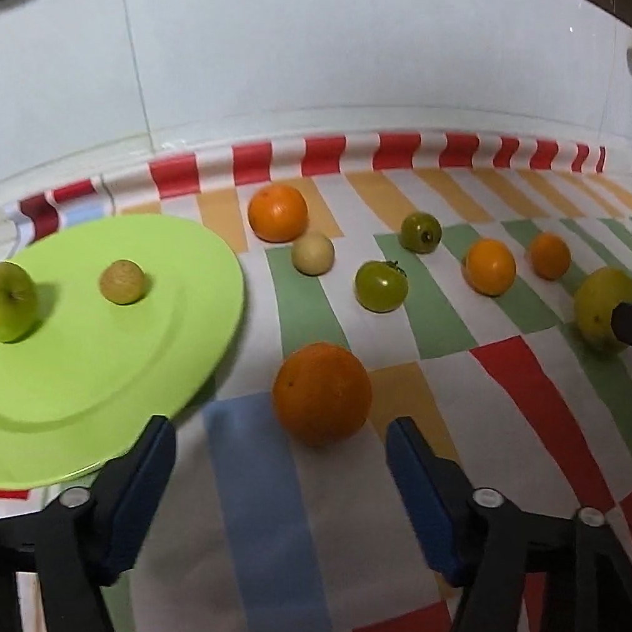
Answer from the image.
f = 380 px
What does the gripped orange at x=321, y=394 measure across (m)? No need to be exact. 0.04 metres wide.
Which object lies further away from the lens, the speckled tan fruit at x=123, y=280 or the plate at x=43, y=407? Probably the speckled tan fruit.
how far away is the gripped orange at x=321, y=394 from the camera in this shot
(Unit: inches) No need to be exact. It's about 5 inches away.
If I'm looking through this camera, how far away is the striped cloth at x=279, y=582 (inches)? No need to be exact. 5 inches, roughly.
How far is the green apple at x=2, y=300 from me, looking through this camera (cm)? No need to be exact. Roughly 18 centimetres.
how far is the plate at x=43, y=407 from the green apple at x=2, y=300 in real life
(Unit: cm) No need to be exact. About 7 centimetres, straight-line.
